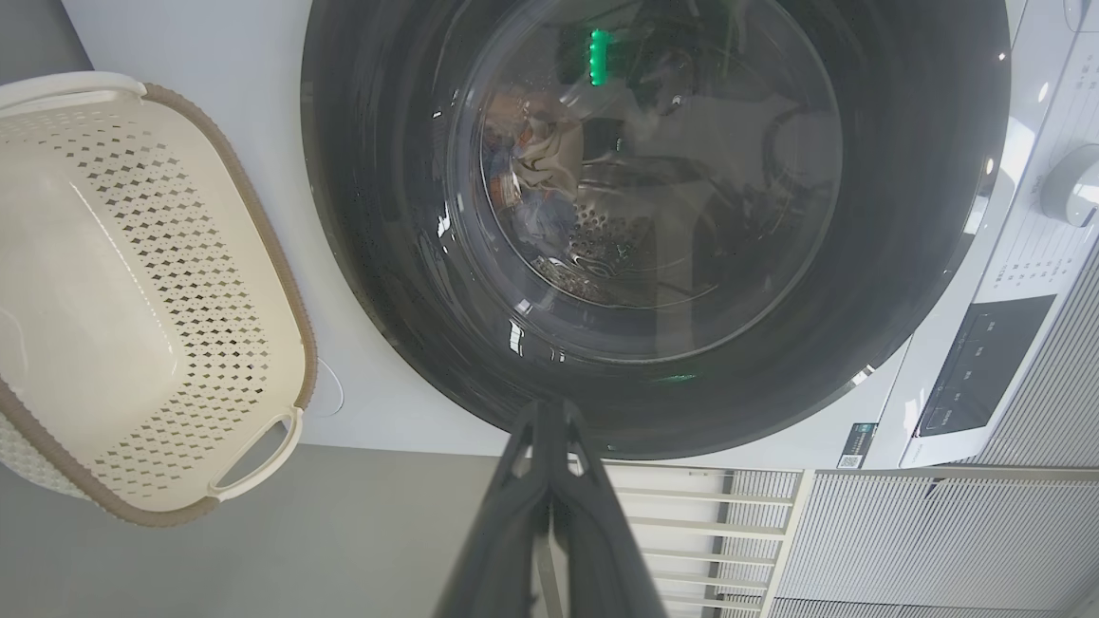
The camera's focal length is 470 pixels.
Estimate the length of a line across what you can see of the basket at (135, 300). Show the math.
Physical size ≈ 30.1 cm
Endpoints: (135, 82), (135, 522)
Size in the image = 522 - 82 = 440 px
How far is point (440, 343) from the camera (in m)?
0.394
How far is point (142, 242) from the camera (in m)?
0.404
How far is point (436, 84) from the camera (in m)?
0.323
